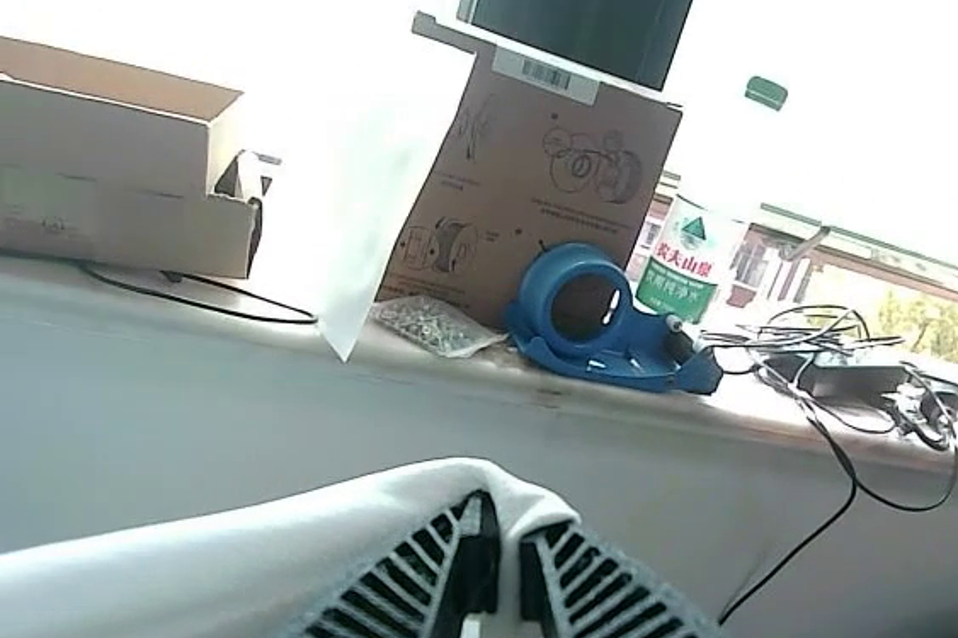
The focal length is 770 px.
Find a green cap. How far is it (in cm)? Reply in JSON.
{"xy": [768, 94], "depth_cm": 61.7}
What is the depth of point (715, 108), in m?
0.63
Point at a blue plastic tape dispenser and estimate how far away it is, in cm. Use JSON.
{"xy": [596, 336], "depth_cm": 59.3}
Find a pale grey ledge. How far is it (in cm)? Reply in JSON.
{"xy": [256, 320], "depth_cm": 49.3}
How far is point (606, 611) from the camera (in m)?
0.10
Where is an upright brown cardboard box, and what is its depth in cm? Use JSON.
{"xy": [526, 187], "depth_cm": 55.8}
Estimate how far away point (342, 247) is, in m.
0.51
